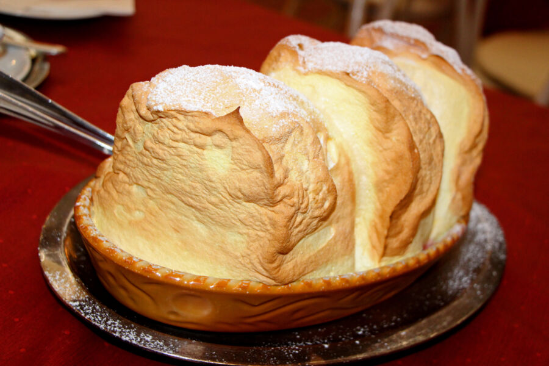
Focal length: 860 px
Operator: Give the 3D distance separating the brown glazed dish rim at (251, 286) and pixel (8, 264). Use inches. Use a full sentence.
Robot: distance from the brown glazed dish rim at (251, 286) to pixel (8, 264) is roughly 8.0 inches
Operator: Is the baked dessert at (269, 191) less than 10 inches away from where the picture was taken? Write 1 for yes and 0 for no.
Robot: 0
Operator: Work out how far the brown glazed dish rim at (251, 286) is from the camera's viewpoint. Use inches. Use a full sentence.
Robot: Judging by eye, the brown glazed dish rim at (251, 286) is 21.2 inches from the camera.
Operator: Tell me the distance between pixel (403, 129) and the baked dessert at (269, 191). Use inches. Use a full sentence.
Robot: The distance of pixel (403, 129) from the baked dessert at (269, 191) is about 4.8 inches.
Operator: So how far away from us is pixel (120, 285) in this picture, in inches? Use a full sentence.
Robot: Pixel (120, 285) has a depth from the camera of 22.1 inches.
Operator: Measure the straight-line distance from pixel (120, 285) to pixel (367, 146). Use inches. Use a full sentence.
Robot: Between pixel (120, 285) and pixel (367, 146), the distance is 7.7 inches.
